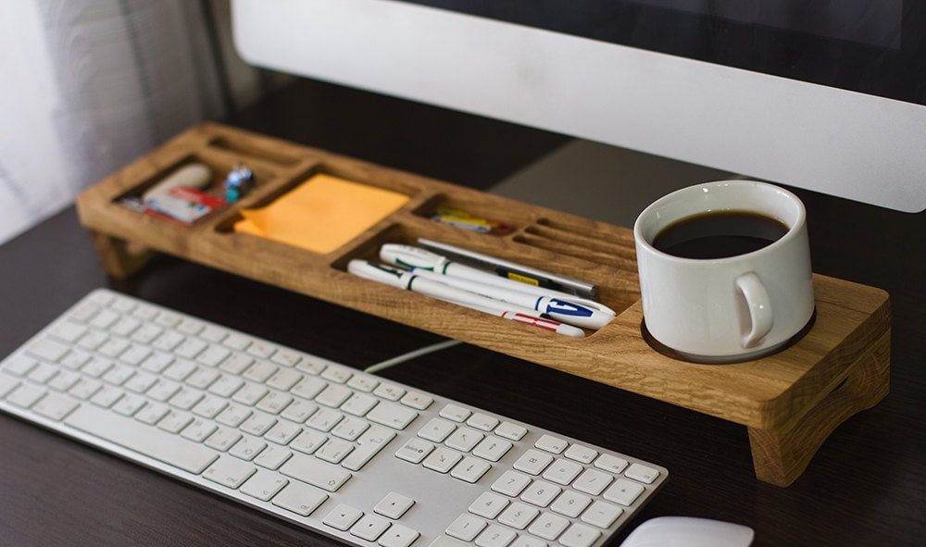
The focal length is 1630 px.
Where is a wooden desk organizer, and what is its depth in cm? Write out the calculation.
Position in the image: (538, 240)
Edge pixels: (88, 190), (882, 395)
Size in pixels = sqrt((882 - 88)^2 + (395 - 190)^2) = 820 px
Actual size: about 43.1 cm
Distance from the camera = focal length * actual size / size in pixels = 1630 * 43.1 / 820 = 85.7 cm
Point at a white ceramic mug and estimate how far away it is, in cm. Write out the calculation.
Position in the image: (730, 282)
Edge pixels: (676, 351), (783, 190)
Size in pixels = sqrt((783 - 676)^2 + (351 - 190)^2) = 193 px
Actual size: about 9.0 cm
Distance from the camera = focal length * actual size / size in pixels = 1630 * 9.0 / 193 = 76.0 cm
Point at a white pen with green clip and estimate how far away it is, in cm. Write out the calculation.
Position in the image: (498, 286)
Edge pixels: (380, 249), (609, 321)
Size in pixels = sqrt((609 - 380)^2 + (321 - 249)^2) = 240 px
Actual size: about 12.7 cm
Distance from the camera = focal length * actual size / size in pixels = 1630 * 12.7 / 240 = 86.3 cm
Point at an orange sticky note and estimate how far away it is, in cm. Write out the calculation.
Position in the image: (321, 214)
Edge pixels: (234, 227), (406, 199)
Size in pixels = sqrt((406 - 234)^2 + (227 - 199)^2) = 174 px
Actual size: about 10.2 cm
Distance from the camera = focal length * actual size / size in pixels = 1630 * 10.2 / 174 = 95.6 cm
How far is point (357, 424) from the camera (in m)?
0.834
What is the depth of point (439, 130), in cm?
112.1
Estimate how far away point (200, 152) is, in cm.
104.4
